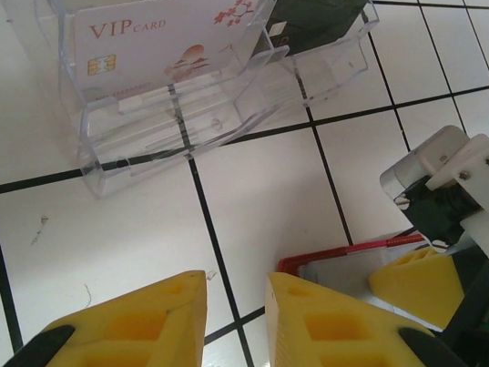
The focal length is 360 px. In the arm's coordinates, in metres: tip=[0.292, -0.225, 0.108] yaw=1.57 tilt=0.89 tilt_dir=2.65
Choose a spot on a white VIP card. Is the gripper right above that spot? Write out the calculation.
White VIP card: pixel (169, 37)
Going straight down, the gripper lands at: (133, 278)
Error right in the picture: about -0.009 m (as if seen from straight overhead; perspective puts the point's pixel right of the landing spot)
Error up in the picture: about 0.097 m
Picture right, in the arm's axes = (cos(yaw), sin(yaw)) = (cos(1.57), sin(1.57)) = (0.001, 1.000)
Picture up, in the arm's axes = (-sin(yaw), cos(yaw)) = (-1.000, 0.001)
Move = error right * picture right + error up * picture up = -0.009 * (0.001, 1.000) + 0.097 * (-1.000, 0.001) = (-0.097, -0.009) m
Target = tip + move = (0.292, -0.225) + (-0.097, -0.009) = (0.195, -0.234) m
Distance to move = sqrt((-0.097)^2 + (-0.009)^2) = 0.097 m
Lined up (within 0.02 m)? 0.097 >= 0.02, so no
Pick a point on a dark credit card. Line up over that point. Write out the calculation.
Dark credit card: pixel (324, 1)
Going straight down, the gripper lands at: (133, 278)
Error right in the picture: about 0.075 m
Error up in the picture: about 0.146 m
Picture right, in the arm's axes = (cos(yaw), sin(yaw)) = (cos(1.57), sin(1.57)) = (0.001, 1.000)
Picture up, in the arm's axes = (-sin(yaw), cos(yaw)) = (-1.000, 0.001)
Move = error right * picture right + error up * picture up = 0.075 * (0.001, 1.000) + 0.146 * (-1.000, 0.001) = (-0.146, 0.075) m
Target = tip + move = (0.292, -0.225) + (-0.146, 0.075) = (0.146, -0.150) m
Distance to move = sqrt((-0.146)^2 + 0.075^2) = 0.164 m
Lined up already (within 0.02 m)? 0.164 >= 0.02, so no
